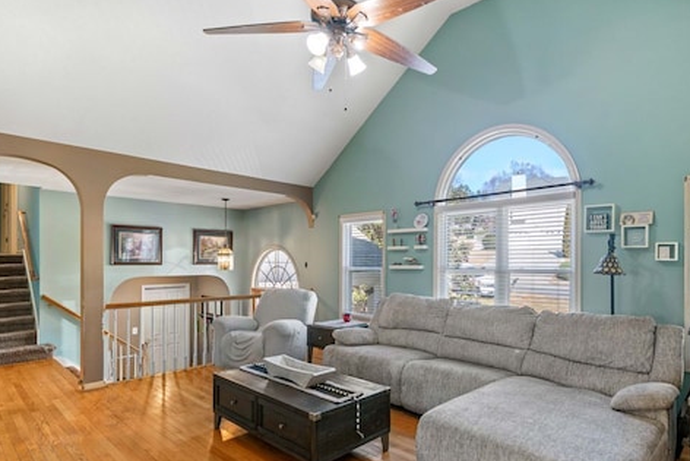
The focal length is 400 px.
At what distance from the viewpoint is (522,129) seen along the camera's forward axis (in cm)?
381

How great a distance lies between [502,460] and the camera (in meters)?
1.84

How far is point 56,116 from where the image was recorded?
4.07 meters

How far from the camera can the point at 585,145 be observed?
339 centimetres

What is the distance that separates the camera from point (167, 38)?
369 cm

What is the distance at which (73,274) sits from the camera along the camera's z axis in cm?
674

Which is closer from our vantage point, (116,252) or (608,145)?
(608,145)

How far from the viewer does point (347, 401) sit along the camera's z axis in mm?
2522

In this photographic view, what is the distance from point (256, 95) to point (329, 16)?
242 centimetres

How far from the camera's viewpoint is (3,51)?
3417 millimetres

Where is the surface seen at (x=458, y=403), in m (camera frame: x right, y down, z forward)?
(0.70, 1.06, 2.33)

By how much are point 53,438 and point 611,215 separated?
4.79m

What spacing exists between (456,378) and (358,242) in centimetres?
296

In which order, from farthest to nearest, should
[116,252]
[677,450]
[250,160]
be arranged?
[116,252] > [250,160] > [677,450]

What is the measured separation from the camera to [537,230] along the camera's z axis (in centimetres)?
374

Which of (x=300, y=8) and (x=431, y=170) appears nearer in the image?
(x=300, y=8)

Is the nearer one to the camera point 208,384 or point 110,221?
point 208,384

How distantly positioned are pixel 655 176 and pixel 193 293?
8.33m

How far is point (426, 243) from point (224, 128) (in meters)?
2.72

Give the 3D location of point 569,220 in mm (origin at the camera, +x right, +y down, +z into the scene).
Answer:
(2107, -95, 3492)

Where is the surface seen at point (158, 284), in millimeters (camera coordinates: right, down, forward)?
(-3579, 1078, 8205)

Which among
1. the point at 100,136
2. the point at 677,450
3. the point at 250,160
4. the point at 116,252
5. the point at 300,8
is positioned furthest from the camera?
the point at 116,252

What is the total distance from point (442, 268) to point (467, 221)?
0.62 metres
